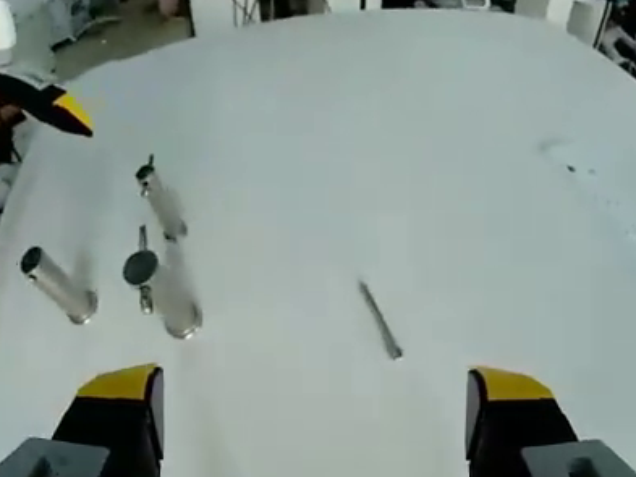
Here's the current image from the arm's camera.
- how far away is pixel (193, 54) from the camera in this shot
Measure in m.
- About 0.436m
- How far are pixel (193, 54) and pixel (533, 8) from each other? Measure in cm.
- About 339.3cm
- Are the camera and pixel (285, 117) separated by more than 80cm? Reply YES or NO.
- NO
